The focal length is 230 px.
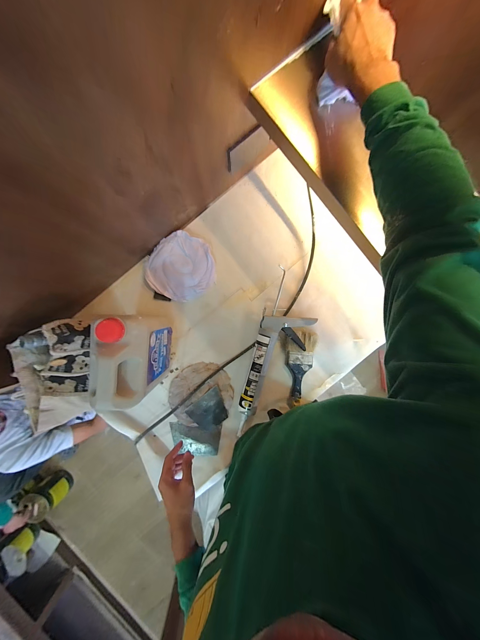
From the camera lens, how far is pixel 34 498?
1.06 metres

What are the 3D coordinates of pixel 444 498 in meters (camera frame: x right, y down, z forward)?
(0.129, 0.113, 0.143)

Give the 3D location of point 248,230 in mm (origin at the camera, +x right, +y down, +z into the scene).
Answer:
(22, -244, 617)

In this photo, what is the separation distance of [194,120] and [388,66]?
0.900 feet

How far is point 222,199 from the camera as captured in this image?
61.2 cm

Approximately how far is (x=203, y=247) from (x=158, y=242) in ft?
0.39

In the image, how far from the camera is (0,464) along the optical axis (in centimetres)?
66.1

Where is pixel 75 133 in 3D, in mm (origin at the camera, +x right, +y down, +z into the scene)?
(-195, -222, 268)

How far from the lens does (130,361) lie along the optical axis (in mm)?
422

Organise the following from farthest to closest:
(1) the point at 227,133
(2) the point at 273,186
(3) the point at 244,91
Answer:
(2) the point at 273,186
(1) the point at 227,133
(3) the point at 244,91

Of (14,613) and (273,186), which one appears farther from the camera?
(14,613)

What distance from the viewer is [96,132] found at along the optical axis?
280 mm

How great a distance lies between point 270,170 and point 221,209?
0.17 metres

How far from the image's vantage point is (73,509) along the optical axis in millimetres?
1193

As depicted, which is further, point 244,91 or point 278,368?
point 278,368

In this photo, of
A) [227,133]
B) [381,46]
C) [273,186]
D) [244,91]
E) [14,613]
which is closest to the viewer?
[381,46]

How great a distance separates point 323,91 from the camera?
370mm

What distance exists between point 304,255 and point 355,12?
1.304 ft

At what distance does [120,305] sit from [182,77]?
1.598ft

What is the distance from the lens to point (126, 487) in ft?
4.33

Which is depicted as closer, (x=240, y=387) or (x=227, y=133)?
(x=227, y=133)

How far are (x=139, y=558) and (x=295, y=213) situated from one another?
1.81 meters

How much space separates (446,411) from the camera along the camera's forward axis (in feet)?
0.52
